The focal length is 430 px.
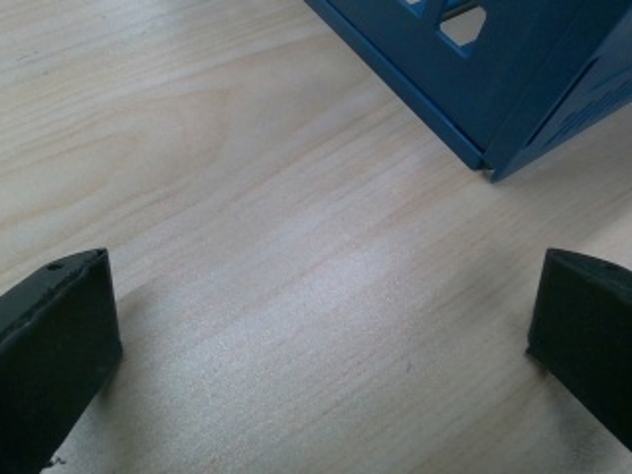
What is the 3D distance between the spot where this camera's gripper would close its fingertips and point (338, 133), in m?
0.039

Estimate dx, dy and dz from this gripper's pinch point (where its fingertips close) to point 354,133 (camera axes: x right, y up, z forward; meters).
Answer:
(0.010, 0.036, 0.012)

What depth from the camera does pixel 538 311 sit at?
8.7 centimetres

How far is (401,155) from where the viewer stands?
12.2 cm

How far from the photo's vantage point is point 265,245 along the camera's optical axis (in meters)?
0.106

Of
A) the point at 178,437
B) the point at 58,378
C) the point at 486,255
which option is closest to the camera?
the point at 58,378

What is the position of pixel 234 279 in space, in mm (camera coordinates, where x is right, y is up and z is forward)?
(-20, -10, 101)

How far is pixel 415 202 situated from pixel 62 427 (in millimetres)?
93

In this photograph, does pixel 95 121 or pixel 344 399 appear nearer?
pixel 344 399

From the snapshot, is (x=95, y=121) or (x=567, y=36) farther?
(x=95, y=121)

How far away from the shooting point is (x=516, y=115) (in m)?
0.103

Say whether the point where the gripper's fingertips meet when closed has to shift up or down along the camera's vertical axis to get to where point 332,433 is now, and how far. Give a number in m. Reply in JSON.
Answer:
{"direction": "down", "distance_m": 0.034}

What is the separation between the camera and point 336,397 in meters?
0.091

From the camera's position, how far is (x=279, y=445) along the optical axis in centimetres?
8.6

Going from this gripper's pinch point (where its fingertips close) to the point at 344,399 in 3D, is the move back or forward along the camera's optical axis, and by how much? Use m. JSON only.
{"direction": "back", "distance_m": 0.022}

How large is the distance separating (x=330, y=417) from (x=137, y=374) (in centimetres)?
4.2

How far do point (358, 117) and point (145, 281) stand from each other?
0.249 ft

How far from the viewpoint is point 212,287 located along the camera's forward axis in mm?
100

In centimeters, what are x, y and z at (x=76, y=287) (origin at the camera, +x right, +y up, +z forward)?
(-3.8, -0.8, 6.5)

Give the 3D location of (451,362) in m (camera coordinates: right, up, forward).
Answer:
(0.029, -0.028, 0.097)

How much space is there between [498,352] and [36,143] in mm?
132

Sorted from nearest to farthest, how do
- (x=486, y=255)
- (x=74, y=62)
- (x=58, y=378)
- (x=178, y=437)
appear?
(x=58, y=378) → (x=178, y=437) → (x=486, y=255) → (x=74, y=62)

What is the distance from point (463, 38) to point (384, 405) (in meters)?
0.121

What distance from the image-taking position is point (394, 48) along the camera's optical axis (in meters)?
0.127

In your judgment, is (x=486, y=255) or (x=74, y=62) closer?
(x=486, y=255)

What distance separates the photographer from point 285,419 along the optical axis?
0.088 meters
